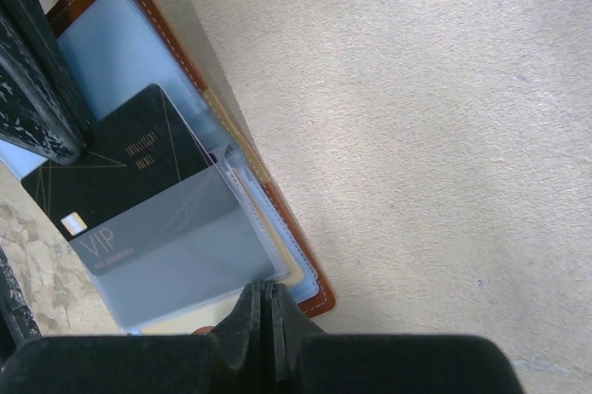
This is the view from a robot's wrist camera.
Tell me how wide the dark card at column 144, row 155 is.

about 1.2 inches

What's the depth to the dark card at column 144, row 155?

about 5.5 inches

